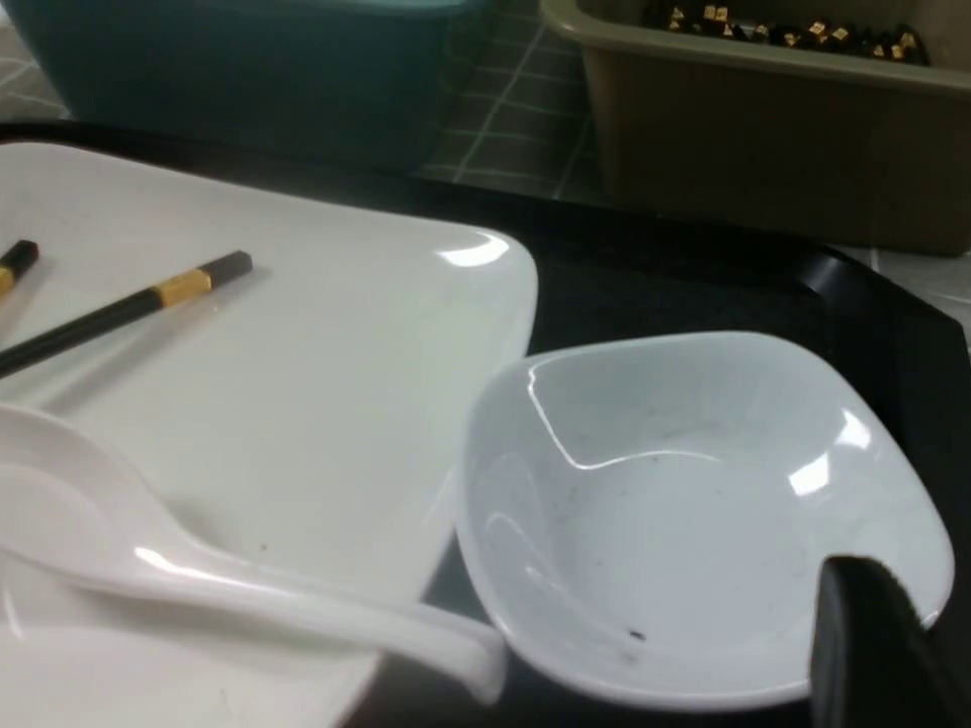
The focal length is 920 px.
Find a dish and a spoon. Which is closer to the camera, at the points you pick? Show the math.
Dish: pixel (681, 463), depth ≈ 29.8 cm
Spoon: pixel (52, 496), depth ≈ 25.2 cm
Comparison: 25.2 < 29.8
Closer: spoon
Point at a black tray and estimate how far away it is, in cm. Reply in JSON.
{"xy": [644, 276], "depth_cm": 38.2}
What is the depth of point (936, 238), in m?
0.412
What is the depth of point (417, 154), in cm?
43.2
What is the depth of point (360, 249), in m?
0.361
